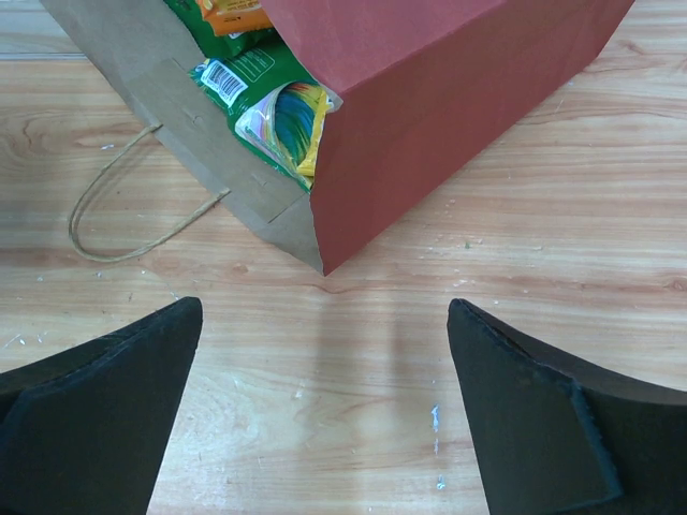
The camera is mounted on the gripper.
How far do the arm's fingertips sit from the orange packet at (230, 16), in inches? 8.3
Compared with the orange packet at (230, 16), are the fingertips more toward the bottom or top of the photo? bottom
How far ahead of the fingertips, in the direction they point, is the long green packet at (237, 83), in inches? 7.3
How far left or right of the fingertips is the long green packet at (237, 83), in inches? 2.4 to the left
